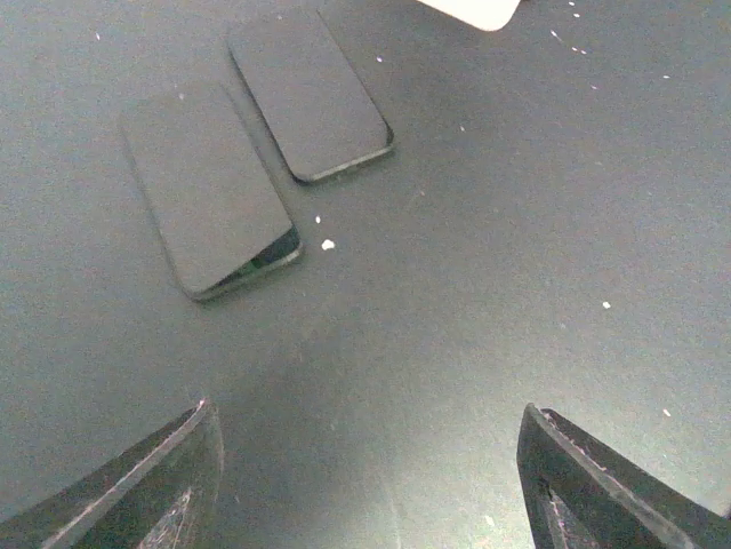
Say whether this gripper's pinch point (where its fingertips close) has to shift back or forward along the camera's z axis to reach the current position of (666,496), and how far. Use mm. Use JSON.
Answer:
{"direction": "back", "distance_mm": 38}

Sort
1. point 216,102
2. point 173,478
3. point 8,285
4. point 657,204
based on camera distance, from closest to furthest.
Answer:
point 173,478 < point 8,285 < point 657,204 < point 216,102

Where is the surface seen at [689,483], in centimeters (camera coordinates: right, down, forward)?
(15.3, 9.8, 21.1)

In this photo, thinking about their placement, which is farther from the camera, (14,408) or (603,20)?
(603,20)

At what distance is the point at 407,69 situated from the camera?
317mm

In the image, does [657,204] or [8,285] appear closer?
[8,285]

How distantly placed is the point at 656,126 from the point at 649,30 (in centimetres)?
9.7

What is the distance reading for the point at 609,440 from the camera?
0.22 meters

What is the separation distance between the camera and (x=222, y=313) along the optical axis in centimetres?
24.0

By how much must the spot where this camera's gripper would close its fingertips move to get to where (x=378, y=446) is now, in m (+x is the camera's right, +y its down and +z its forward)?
(0.005, 0.048, 0.119)

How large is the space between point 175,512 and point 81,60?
34.8 cm

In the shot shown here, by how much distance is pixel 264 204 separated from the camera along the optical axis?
0.879ft

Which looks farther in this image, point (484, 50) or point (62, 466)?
point (484, 50)

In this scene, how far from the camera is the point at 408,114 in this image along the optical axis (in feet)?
0.98

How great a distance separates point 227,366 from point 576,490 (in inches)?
7.46

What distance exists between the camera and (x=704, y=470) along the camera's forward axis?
0.21m

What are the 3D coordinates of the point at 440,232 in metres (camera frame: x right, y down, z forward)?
(0.043, -0.026, 0.263)

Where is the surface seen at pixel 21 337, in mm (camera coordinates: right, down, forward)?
(-181, 31, 232)

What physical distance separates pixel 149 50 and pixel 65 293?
0.19 metres

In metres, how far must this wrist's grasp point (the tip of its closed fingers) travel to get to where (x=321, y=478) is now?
0.13

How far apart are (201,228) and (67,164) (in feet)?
0.33

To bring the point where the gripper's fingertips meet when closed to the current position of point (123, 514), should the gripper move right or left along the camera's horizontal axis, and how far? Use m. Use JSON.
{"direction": "left", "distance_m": 0.034}

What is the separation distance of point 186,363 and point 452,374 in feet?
0.45

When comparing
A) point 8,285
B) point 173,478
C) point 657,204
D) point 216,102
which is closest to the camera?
point 173,478

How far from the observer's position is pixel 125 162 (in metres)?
0.28

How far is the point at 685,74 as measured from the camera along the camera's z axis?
1.054 ft

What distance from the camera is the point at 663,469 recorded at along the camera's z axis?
0.21 m
